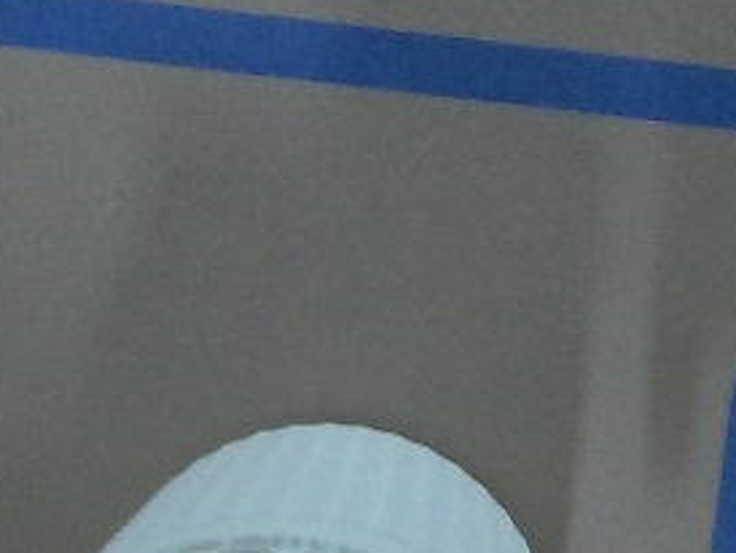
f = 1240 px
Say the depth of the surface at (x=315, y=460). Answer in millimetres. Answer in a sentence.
The distance between the lens and the surface at (x=315, y=460) is 186 mm.

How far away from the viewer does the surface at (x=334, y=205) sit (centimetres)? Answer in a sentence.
In this image, the depth of the surface at (x=334, y=205) is roughly 21.0 cm.

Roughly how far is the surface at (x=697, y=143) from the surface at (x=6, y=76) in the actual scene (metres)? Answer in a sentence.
The 3D distance between the surface at (x=697, y=143) and the surface at (x=6, y=76) comes to 0.116 m.

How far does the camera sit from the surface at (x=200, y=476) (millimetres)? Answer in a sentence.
The range from the camera to the surface at (x=200, y=476) is 191 mm.

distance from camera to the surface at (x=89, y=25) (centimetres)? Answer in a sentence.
Seen from the camera, the surface at (x=89, y=25) lies at a depth of 21.0 cm.

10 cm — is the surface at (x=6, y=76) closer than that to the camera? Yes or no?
No.

